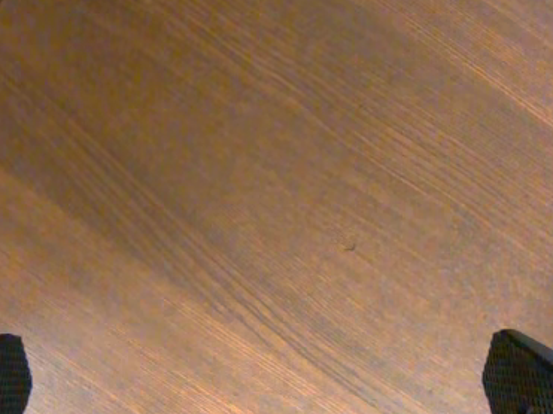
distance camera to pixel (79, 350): 38.2 centimetres
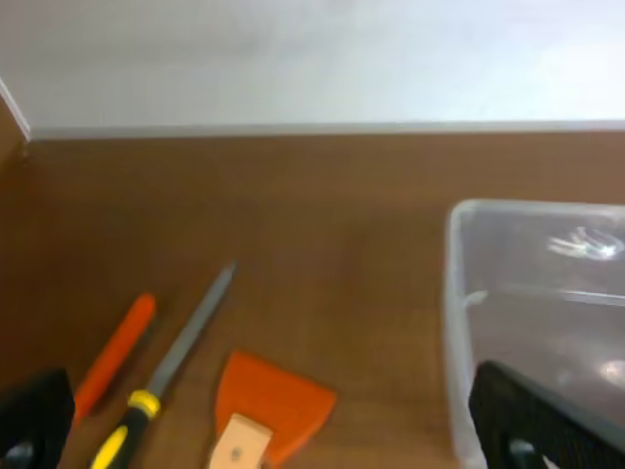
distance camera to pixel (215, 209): 50.4 centimetres
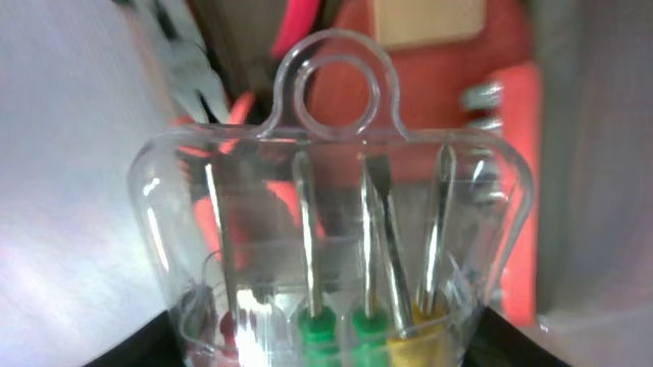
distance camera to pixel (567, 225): 15.2 centimetres
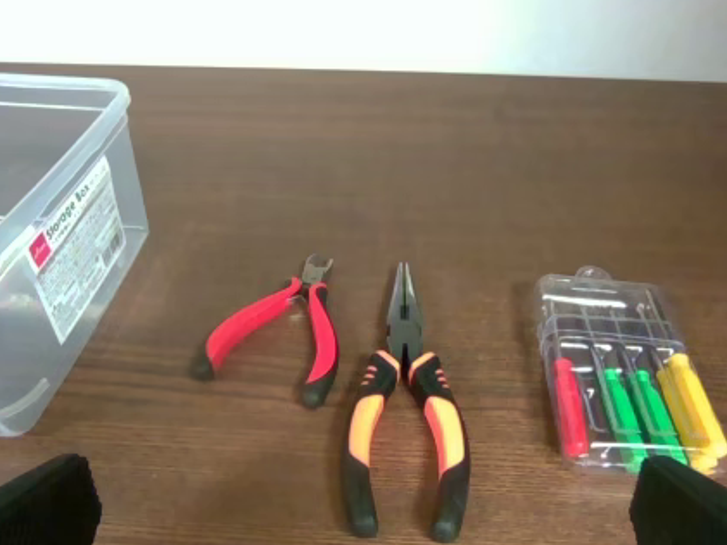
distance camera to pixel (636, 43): 56.7 centimetres
